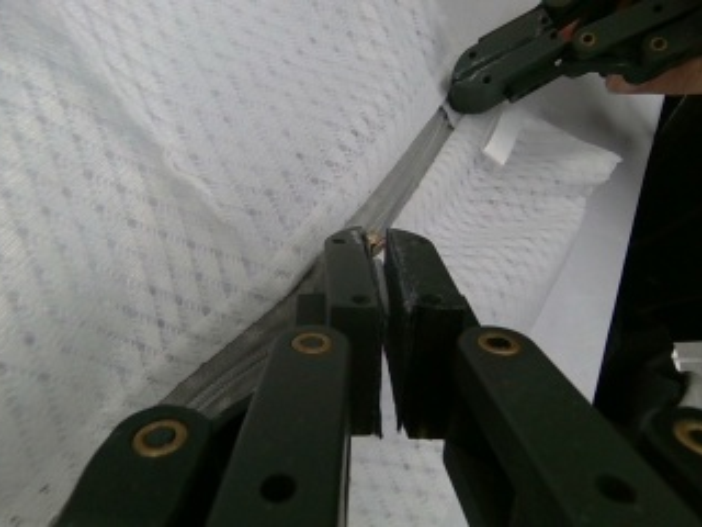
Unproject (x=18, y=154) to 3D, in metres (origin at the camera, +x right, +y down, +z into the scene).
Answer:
(-0.074, -0.024, 0.101)

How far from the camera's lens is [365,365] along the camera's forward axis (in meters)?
0.082

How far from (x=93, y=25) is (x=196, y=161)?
0.140 ft

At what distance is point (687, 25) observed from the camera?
16.3cm

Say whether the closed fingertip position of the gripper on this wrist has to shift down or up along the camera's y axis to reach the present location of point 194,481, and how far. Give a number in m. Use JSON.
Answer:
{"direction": "down", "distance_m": 0.018}

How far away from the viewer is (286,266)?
0.136 metres

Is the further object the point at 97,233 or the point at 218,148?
the point at 218,148

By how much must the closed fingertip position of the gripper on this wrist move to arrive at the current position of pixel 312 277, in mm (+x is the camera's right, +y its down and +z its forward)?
(-15, -2, 23)

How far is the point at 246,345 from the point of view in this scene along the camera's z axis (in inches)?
4.63

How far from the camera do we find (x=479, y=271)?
0.170m

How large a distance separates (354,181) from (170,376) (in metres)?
0.085

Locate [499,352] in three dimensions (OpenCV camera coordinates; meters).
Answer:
(0.022, 0.013, 0.072)

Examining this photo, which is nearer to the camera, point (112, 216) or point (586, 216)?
point (112, 216)

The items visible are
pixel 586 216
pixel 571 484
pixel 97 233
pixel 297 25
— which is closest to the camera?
pixel 571 484

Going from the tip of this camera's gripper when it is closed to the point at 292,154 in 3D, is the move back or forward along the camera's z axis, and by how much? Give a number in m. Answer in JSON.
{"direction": "forward", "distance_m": 0.033}

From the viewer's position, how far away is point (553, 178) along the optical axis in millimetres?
205

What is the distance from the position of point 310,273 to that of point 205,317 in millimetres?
35

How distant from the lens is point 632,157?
298 millimetres

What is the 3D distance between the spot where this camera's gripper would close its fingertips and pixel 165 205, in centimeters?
5.6

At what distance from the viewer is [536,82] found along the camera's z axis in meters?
0.181

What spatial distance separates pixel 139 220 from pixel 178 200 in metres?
0.012

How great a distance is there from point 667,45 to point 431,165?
0.086 metres

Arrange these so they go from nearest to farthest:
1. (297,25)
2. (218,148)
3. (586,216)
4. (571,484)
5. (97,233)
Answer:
(571,484)
(97,233)
(218,148)
(297,25)
(586,216)

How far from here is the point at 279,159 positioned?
143 mm

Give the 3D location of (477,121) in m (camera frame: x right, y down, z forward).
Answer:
(0.053, -0.059, 0.202)

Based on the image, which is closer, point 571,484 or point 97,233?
point 571,484

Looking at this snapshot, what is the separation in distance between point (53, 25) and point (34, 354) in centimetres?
8.0
